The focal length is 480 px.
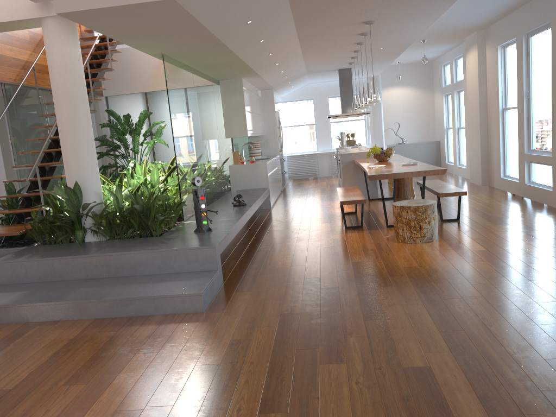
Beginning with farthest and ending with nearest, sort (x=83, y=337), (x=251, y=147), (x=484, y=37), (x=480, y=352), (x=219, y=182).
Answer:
(x=251, y=147)
(x=484, y=37)
(x=219, y=182)
(x=83, y=337)
(x=480, y=352)

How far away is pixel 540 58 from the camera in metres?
6.48

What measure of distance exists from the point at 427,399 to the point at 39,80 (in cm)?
687

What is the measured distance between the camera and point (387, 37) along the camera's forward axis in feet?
23.3

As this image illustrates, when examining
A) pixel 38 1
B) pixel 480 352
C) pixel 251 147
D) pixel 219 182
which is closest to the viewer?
pixel 480 352

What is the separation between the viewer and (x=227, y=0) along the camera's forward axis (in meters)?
3.89

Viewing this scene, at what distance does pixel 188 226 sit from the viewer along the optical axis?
5.23m

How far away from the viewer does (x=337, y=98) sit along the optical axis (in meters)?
13.1

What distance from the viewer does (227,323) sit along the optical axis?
3.35 metres

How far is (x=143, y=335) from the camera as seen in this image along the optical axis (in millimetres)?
3279

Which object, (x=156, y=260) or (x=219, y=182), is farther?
(x=219, y=182)

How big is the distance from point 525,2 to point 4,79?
6.98 m

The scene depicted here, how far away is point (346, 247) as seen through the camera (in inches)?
203

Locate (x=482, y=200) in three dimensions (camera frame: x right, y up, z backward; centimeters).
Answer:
(309, 13, -728)

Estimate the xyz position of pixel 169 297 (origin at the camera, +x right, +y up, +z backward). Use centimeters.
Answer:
(-82, -67, -363)

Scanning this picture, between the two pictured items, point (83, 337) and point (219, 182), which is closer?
point (83, 337)

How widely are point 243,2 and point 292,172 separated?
365 inches

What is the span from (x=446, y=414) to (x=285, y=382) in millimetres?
797

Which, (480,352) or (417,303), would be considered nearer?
(480,352)

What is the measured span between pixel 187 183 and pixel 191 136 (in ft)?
2.39

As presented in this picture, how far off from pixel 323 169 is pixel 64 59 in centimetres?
931

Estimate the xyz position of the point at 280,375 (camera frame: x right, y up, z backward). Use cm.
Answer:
(2, -89, -256)

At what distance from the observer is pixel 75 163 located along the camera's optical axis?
4.80m
